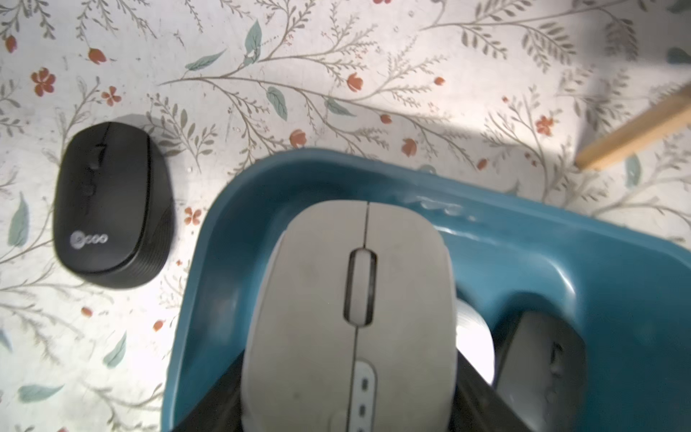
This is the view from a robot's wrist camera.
Can you tell how far the spot at <112, 90> is from the camera, in centimeters? Say it as you would aloud. sixteen centimetres
Quick check: how far is the spot at <247, 389> from the spot at <547, 192>, in centimeters? Say it as you would aloud. twenty-one centimetres
For this image, determine the depth of the spot at <123, 343>. Answer in centimeters. Say it as you would aloud. seventeen centimetres
Depth of the spot at <401, 26> from the viewer, in centimeters? Say it as you would aloud. seventeen centimetres
Which of the spot at <247, 389> and the spot at <547, 192> is at the front, depth-wise? the spot at <247, 389>
